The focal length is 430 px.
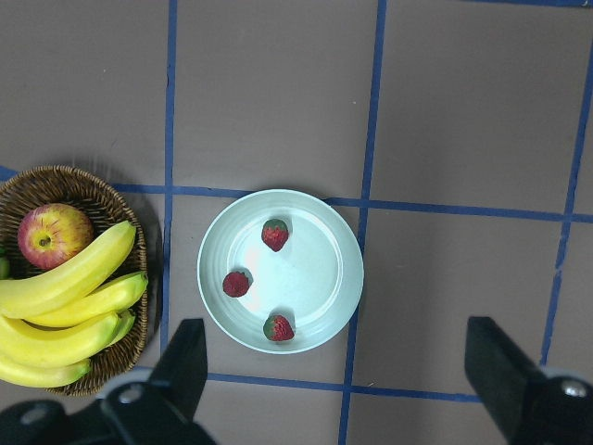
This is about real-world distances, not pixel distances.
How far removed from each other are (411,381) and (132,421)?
0.515m

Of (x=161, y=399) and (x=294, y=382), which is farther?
(x=294, y=382)

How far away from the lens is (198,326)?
0.137 meters

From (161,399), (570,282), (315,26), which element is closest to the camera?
(161,399)

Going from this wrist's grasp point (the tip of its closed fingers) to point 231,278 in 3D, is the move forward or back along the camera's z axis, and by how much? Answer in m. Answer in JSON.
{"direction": "forward", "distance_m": 0.345}

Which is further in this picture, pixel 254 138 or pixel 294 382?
pixel 294 382

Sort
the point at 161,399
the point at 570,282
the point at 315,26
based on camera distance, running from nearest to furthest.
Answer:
the point at 161,399
the point at 315,26
the point at 570,282

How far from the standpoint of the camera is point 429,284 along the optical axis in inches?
20.72

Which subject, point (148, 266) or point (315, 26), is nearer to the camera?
point (315, 26)

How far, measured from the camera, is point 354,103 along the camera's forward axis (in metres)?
0.497

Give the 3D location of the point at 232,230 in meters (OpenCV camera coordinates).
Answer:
(-0.085, 0.011, 0.515)

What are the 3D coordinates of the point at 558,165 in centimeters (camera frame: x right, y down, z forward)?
(29.3, -6.4, 49.8)

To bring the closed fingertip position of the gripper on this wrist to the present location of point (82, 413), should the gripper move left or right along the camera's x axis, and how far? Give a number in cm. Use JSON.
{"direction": "left", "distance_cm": 6.3}

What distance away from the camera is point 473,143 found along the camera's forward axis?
0.498m

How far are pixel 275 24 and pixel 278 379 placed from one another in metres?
0.429

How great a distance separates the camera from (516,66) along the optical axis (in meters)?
0.483

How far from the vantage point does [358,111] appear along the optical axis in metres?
0.498

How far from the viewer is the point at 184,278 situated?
1.765 feet

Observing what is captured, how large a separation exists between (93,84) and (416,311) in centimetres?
47.0

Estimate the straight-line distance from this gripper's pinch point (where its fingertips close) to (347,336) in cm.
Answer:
39.9

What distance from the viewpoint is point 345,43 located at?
48.7 cm

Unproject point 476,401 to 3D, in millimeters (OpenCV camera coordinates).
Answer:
(218, 229, 547)

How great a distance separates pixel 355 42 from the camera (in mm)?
487

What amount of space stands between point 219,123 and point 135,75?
111 millimetres

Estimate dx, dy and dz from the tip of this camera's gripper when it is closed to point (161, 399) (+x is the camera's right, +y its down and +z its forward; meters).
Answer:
(-0.045, 0.004, -0.057)

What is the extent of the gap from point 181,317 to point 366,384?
0.249 metres

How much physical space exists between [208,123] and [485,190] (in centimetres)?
33.4
